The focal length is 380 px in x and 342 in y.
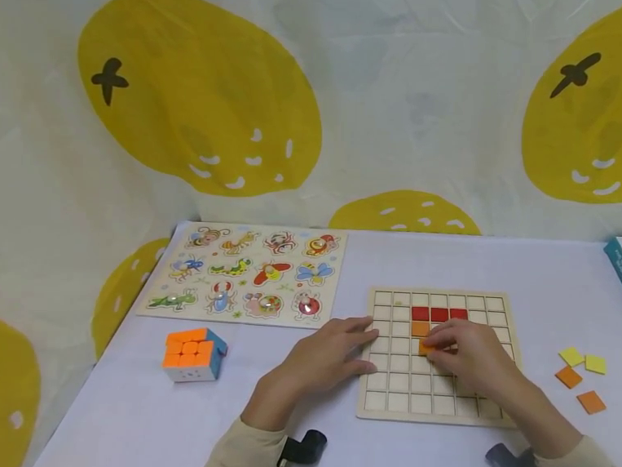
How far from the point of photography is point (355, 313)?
58.1 centimetres

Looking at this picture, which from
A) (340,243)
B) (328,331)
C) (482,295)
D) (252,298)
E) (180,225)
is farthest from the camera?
(180,225)

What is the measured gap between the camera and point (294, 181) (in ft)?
2.153

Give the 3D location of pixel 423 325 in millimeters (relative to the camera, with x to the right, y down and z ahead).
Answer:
(166, 152, 544)

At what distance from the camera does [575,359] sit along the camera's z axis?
1.529 ft

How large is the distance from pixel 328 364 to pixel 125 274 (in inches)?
15.08

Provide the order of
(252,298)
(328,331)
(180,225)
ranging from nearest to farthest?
(328,331) < (252,298) < (180,225)

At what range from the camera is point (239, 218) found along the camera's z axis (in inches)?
29.85

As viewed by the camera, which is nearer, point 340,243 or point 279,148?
point 279,148

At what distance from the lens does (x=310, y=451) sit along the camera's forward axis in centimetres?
42.5

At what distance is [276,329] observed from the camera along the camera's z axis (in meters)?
0.586

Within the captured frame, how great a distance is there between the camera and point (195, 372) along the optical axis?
1.704 feet

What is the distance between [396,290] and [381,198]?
0.175 meters

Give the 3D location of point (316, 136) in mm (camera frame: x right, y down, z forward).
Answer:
(10, -158, 577)

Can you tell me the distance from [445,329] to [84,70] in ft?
1.915

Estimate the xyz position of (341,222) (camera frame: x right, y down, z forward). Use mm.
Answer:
(58, -23, 710)

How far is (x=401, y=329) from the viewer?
1.789 feet

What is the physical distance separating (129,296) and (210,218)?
0.680ft

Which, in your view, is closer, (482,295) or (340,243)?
(482,295)

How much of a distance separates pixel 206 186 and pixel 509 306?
1.812ft

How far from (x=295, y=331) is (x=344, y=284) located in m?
0.115

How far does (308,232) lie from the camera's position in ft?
2.364

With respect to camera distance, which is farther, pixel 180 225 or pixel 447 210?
pixel 180 225
